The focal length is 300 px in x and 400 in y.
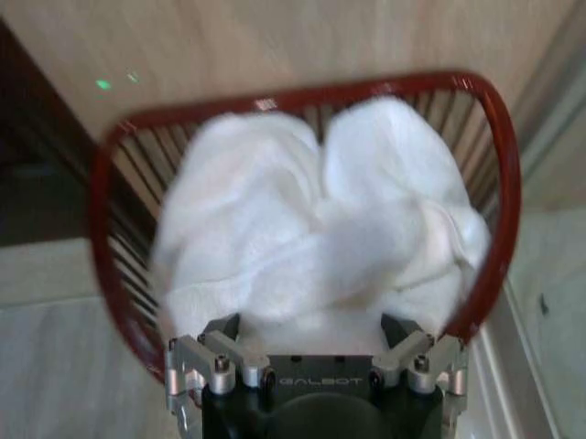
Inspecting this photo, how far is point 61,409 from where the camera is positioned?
0.620m

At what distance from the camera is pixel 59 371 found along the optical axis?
2.119 feet

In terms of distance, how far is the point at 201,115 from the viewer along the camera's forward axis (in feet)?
1.080

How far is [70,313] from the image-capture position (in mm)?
688

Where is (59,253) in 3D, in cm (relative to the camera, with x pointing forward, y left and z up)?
(73.3, 58.4, -5.3)

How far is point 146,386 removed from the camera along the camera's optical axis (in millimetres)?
619

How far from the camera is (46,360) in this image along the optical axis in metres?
0.656

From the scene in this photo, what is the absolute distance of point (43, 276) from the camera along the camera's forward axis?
722mm

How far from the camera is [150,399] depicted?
612 mm

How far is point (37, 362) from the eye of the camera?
65.5cm
